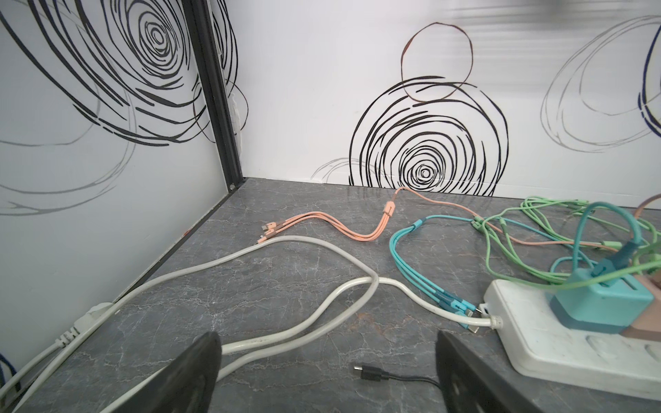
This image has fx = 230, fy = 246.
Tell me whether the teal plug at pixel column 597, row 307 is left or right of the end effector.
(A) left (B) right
(B)
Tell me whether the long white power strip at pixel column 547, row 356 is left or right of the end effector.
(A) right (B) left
(A)
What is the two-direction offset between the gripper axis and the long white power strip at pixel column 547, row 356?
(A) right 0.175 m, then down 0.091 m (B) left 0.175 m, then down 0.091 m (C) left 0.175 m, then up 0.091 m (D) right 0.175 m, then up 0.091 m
(A)
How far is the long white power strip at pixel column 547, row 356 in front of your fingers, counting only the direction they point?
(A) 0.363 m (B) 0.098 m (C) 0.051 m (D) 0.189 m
(C)
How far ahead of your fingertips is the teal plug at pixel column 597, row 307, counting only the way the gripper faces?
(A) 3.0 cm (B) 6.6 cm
(B)
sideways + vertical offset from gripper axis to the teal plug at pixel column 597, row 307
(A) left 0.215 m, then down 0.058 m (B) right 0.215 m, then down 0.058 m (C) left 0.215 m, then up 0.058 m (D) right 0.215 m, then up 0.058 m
(B)
